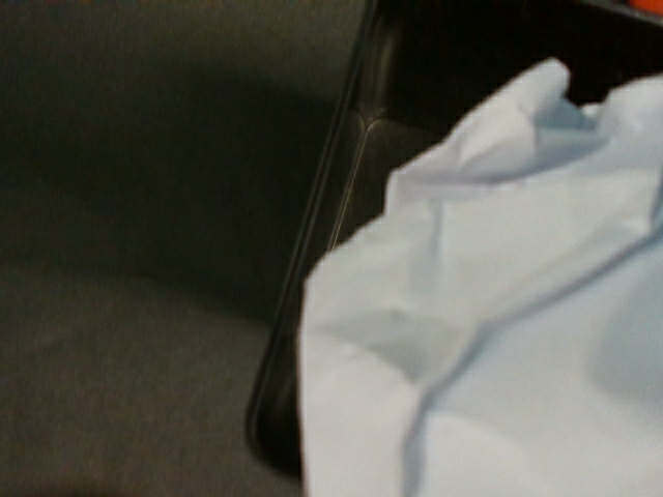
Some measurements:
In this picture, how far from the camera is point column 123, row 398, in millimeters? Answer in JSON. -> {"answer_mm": 247}
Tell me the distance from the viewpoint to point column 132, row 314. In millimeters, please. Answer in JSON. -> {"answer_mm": 247}
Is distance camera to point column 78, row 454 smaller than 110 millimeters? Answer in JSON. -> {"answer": false}
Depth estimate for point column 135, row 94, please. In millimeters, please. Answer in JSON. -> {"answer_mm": 247}
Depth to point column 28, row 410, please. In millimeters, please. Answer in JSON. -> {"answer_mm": 248}
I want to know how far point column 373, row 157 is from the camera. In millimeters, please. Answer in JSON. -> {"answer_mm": 242}
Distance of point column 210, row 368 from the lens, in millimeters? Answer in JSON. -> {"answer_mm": 247}
